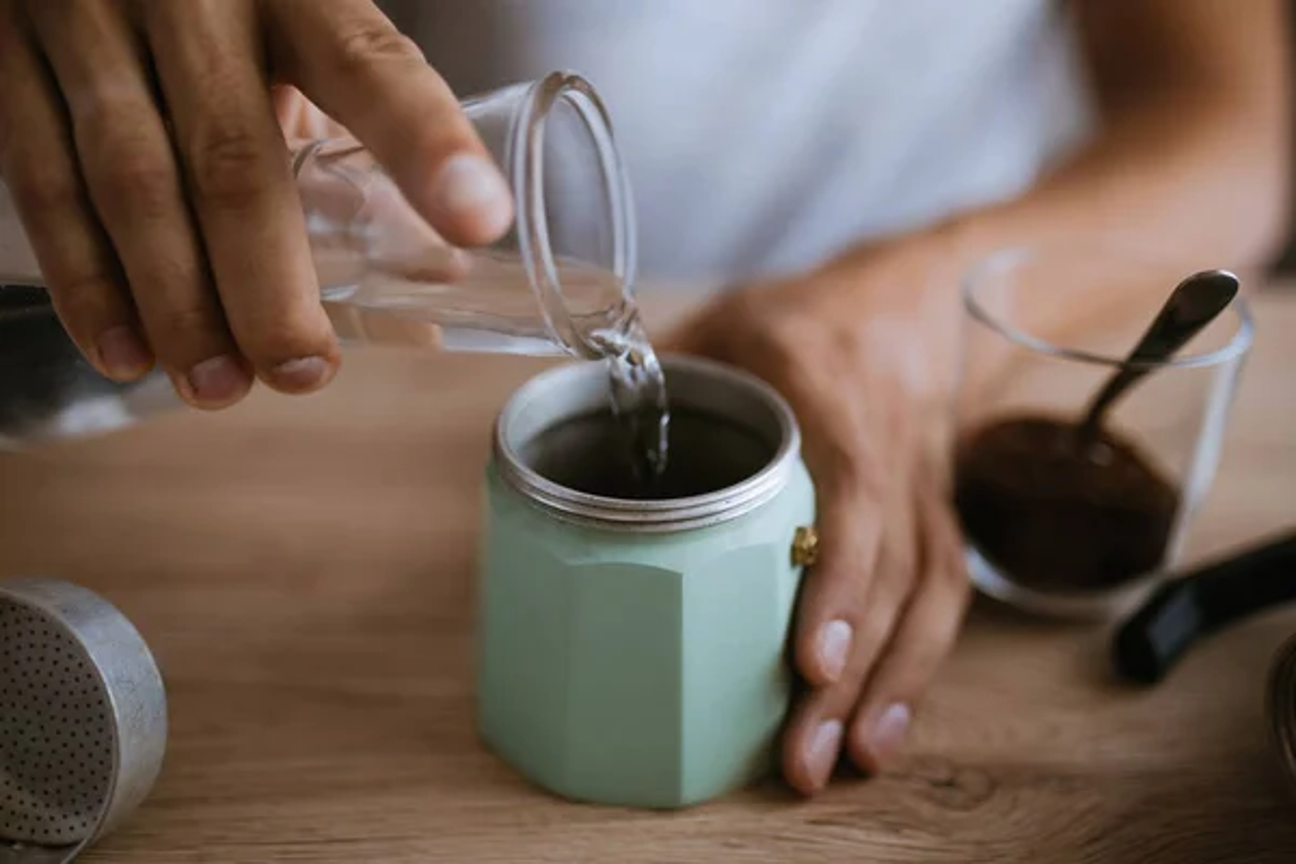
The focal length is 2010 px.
Input: Hey, how wide's the mint green moka pot?
Output: 0.070 m.
Input: length the mint green moka pot please
Output: 0.102 m.
Input: Quick one: depth of the metal spoon?
Output: 0.492 m.
